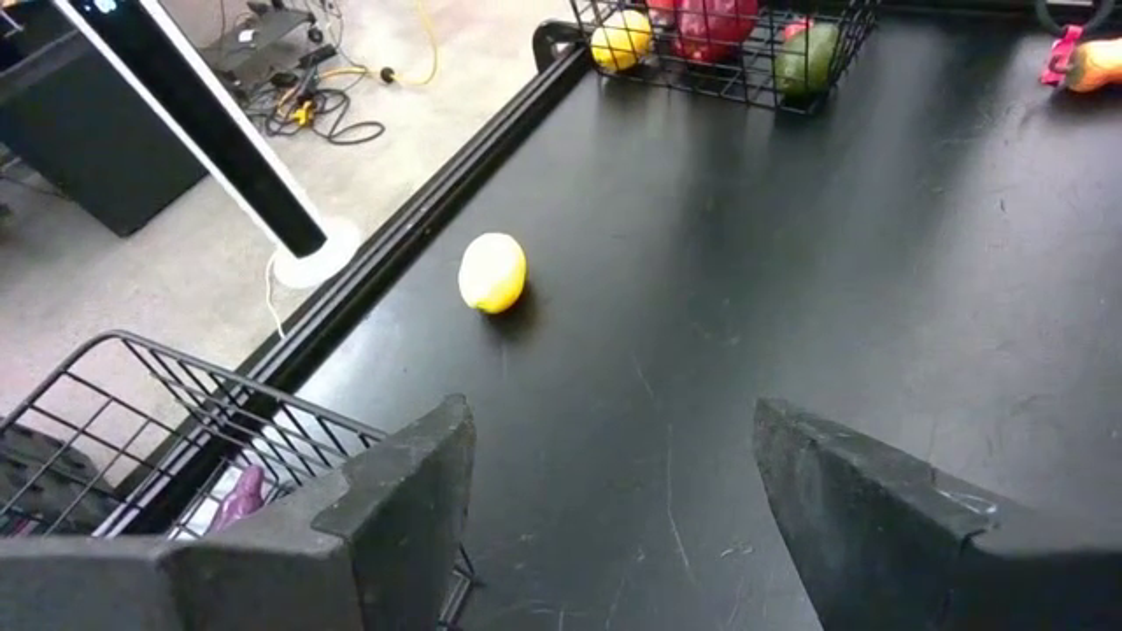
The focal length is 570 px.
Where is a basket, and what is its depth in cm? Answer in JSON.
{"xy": [765, 53], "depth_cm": 53.1}
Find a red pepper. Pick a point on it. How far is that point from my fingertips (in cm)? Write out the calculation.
Where the fingertips would meet: at (618, 420), depth: about 11.0 cm
Red pepper: at (710, 41), depth: about 54.2 cm
Forward = object depth - fingertip depth = 54.2 - 11.0 = 43.2 cm
Right of the fingertips: about 12.9 cm
Down from the fingertips: about -28.7 cm
Total distance = sqrt(forward^2 + right^2 + down^2) = sqrt(43.2^2 + 12.9^2 + (-28.7)^2) = 53.4 cm
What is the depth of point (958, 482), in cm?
7.0
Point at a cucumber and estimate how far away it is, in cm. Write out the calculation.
Pixel: (803, 58)
Opposite edges: (775, 59), (830, 59)
Size in the image = 830 - 775 = 55 px
Actual size: about 4.5 cm
Depth = focal length * actual size / size in the image = 570 * 4.5 / 55 = 46.6 cm
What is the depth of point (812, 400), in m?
0.347
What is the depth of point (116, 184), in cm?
212.2
